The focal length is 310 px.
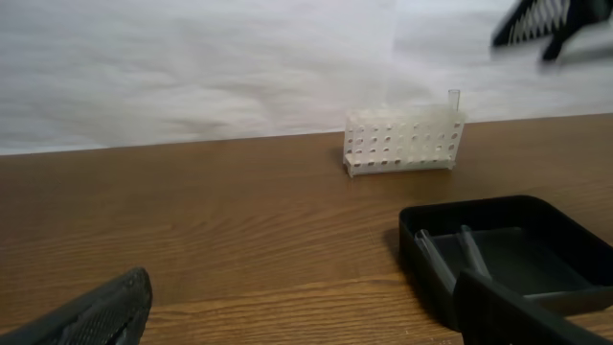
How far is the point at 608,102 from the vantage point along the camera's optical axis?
0.74 metres

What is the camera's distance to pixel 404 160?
1.638 ft

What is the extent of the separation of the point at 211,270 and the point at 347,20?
472 millimetres

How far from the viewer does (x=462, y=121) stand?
47.8 centimetres

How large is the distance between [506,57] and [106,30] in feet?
2.47

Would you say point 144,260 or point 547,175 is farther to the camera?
point 547,175

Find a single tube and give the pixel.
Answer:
[455, 101]

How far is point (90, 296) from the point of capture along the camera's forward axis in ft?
0.24

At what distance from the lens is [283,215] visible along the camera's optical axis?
1.350 ft

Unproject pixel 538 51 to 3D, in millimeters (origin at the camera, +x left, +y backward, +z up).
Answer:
(-498, -642, 256)

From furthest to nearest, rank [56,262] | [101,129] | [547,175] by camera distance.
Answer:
[101,129], [547,175], [56,262]

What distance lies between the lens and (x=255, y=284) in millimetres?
312

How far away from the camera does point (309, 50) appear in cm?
56.6

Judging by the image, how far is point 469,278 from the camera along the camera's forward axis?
90mm

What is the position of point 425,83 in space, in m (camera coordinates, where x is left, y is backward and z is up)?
(-0.257, -0.635, 0.185)

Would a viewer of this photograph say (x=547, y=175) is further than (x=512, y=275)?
Yes

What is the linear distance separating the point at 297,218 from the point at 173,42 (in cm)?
37.0

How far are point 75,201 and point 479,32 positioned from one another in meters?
0.76
